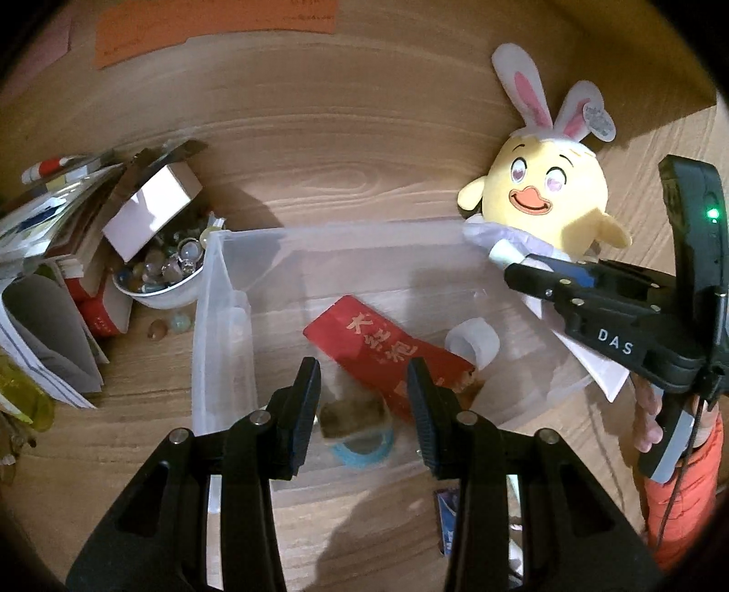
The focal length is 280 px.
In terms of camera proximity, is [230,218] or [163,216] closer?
[163,216]

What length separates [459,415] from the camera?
7.8cm

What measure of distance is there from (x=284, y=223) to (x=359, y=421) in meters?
0.22

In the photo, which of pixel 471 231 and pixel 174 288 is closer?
pixel 174 288

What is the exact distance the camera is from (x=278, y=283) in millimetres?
214

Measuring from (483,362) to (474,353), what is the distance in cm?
1.1

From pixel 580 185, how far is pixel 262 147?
307 mm

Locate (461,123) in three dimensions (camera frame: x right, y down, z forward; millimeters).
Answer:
(110, -192, 259)

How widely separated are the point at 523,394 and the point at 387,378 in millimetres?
129

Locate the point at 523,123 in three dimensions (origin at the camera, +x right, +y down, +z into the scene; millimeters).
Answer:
(207, -223, 270)

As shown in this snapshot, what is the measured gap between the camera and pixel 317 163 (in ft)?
0.81

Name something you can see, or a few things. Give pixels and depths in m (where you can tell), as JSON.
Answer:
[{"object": "red packet", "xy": [387, 350], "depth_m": 0.202}, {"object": "blue tape roll", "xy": [359, 448], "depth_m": 0.151}, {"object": "clear plastic bin", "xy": [218, 291]}, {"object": "tan eraser", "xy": [351, 415]}, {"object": "white roll", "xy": [471, 342], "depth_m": 0.191}, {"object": "yellow bunny-eared plush", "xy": [541, 200], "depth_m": 0.226}]

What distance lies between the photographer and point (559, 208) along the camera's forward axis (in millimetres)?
216

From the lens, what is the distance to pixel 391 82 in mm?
204

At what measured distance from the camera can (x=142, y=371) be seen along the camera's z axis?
16.5 centimetres

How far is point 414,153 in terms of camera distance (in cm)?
27.5

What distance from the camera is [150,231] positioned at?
15.1cm

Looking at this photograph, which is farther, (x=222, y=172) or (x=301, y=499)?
(x=222, y=172)
